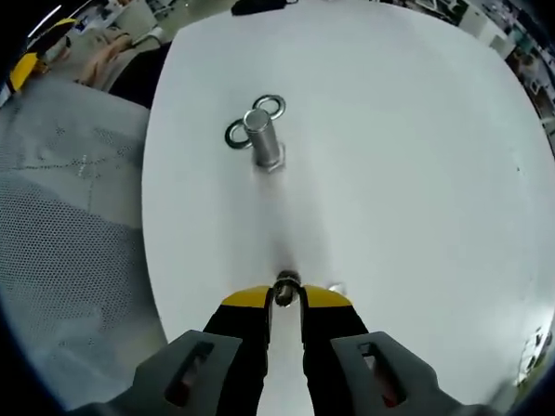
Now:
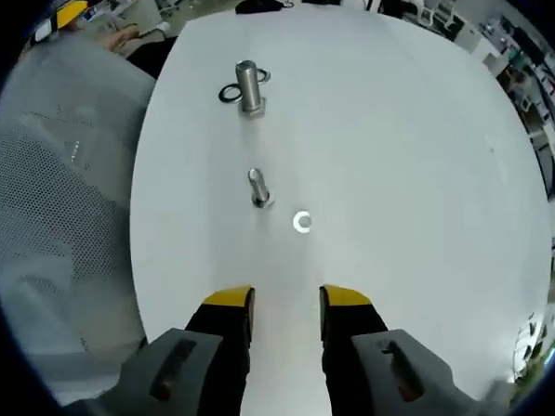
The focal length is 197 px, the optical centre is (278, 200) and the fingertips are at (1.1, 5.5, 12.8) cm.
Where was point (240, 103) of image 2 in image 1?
[253, 154]
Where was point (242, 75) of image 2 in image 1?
[255, 135]
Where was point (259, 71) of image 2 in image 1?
[272, 101]
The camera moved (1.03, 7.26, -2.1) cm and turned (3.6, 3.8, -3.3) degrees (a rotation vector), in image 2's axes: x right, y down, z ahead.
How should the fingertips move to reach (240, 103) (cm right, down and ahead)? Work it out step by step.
Match in image 1: (253, 154)
Lens distortion: too large to triangulate
Depth ~ 20.5 cm
Right of the camera ~ -4.4 cm
Down from the camera ~ -11.2 cm
From the fingertips = (right, down, depth) - fingertips = (-4.4, -11.2, 20.5) - (1.1, 5.5, 12.8) = (-5.5, -16.7, 7.7) cm
Is that point where the fingertips would close? no
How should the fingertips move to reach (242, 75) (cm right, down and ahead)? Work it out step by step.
Match in image 1: (255, 135)
Lens distortion: too large to triangulate
Depth ~ 14.5 cm
Right of the camera ~ -3.2 cm
Down from the camera ~ -10.9 cm
From the fingertips = (right, down, depth) - fingertips = (-3.2, -10.9, 14.5) - (1.1, 5.5, 12.8) = (-4.3, -16.4, 1.7) cm
Is that point where the fingertips would close? no
